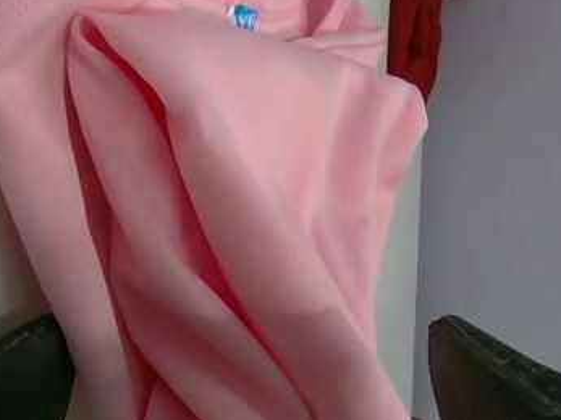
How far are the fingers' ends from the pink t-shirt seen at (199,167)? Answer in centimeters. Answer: Roughly 3.9 cm.
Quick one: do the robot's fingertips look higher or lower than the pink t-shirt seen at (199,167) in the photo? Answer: Lower.
